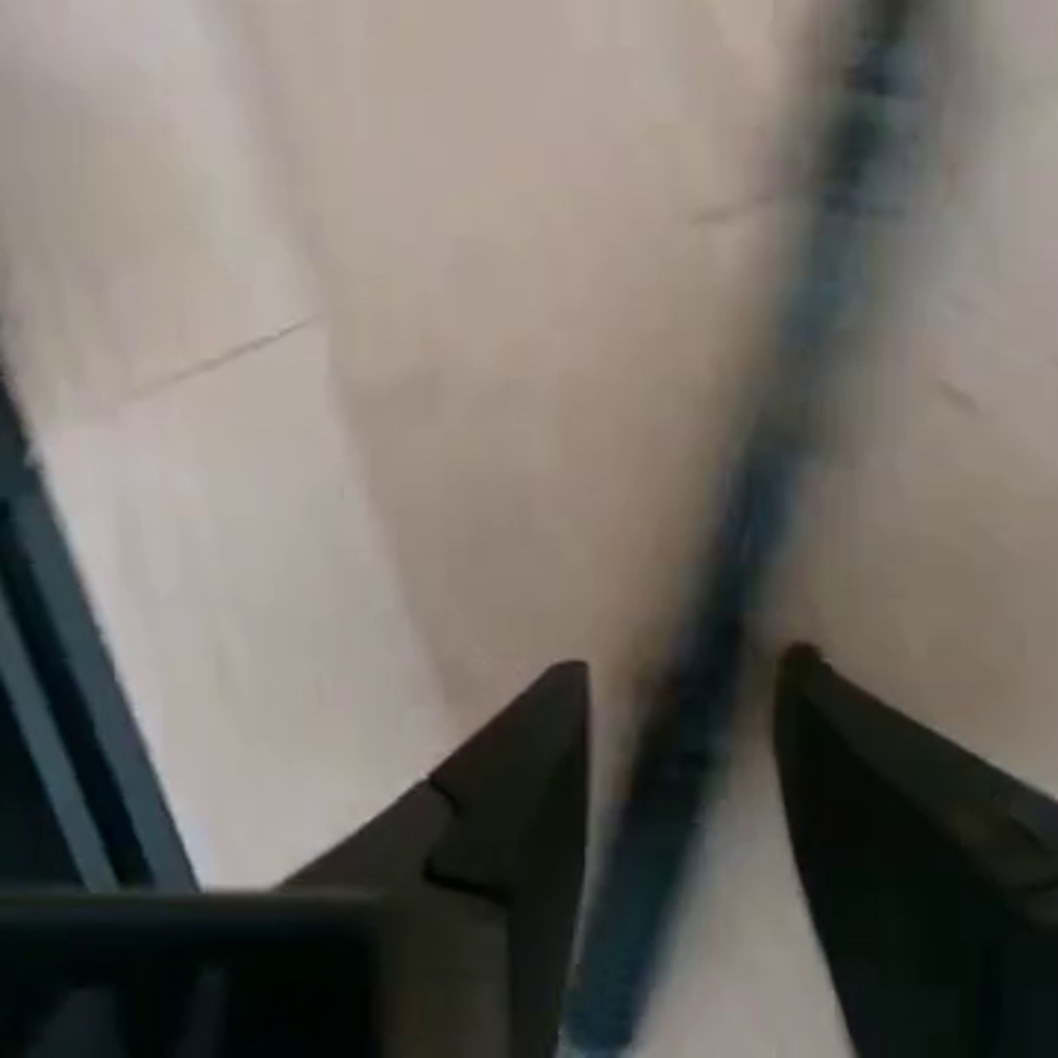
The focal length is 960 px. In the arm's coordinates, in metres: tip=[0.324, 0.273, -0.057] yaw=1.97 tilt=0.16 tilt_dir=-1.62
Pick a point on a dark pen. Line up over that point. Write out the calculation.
Dark pen: pixel (777, 474)
Going straight down, the gripper lands at: (684, 672)
Error right in the image ≈ 0.009 m
Error up in the image ≈ 0.024 m
Image right, in the arm's axes = (cos(yaw), sin(yaw)) = (cos(1.97), sin(1.97)) = (-0.389, 0.921)
Image up, in the arm's axes = (-sin(yaw), cos(yaw)) = (-0.921, -0.389)
Move = error right × image right + error up × image up = 0.009 × (-0.389, 0.921) + 0.024 × (-0.921, -0.389) = (-0.026, -0.001) m
Goal = tip + move = (0.324, 0.273) + (-0.026, -0.001) = (0.298, 0.272) m
Distance to move = √((-0.026)² + (-0.001)²) = 0.026 m
Lined up before moving (within 0.02 m)? 0.026 ≥ 0.02, so no
